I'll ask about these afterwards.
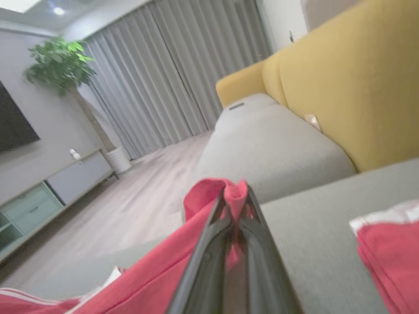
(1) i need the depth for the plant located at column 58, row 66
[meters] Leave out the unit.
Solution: 3.01
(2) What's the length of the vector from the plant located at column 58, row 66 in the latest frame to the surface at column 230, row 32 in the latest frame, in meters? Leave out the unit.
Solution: 2.38
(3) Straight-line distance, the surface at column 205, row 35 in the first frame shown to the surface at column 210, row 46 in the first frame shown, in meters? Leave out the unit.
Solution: 0.16
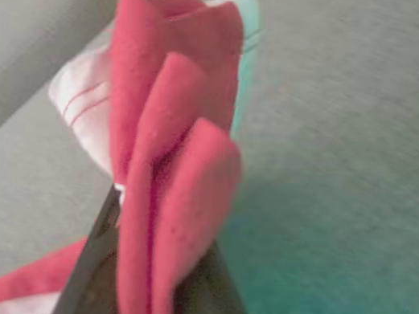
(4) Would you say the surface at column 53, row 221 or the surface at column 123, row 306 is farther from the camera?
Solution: surface at column 53, row 221
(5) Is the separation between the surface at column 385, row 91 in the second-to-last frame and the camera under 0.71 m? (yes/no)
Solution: yes
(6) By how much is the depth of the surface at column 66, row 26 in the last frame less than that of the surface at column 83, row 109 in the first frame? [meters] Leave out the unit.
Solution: 2.83
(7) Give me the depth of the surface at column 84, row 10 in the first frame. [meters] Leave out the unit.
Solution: 3.53
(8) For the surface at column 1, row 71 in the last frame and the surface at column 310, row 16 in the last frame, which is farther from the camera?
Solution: surface at column 1, row 71 in the last frame
